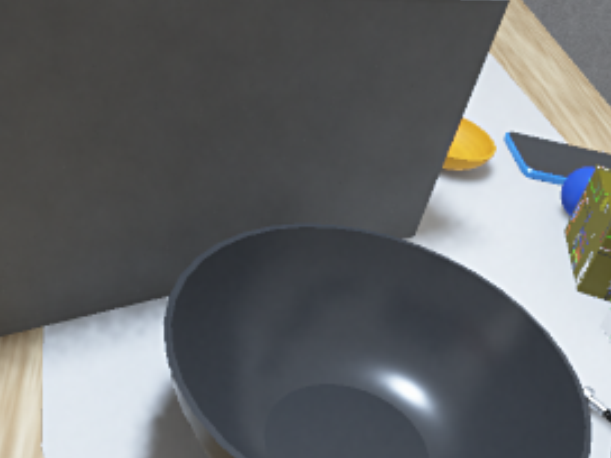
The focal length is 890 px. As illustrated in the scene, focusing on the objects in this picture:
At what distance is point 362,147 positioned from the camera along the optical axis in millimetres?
500

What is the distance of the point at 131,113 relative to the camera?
1.281ft

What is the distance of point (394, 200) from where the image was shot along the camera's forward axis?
1.810 feet

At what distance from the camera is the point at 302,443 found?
40.9 cm

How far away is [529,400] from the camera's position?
16.51 inches

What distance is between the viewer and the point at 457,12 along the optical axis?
48.0cm

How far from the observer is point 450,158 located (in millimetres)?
658

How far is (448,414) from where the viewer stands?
440mm

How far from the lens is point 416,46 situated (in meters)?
0.476
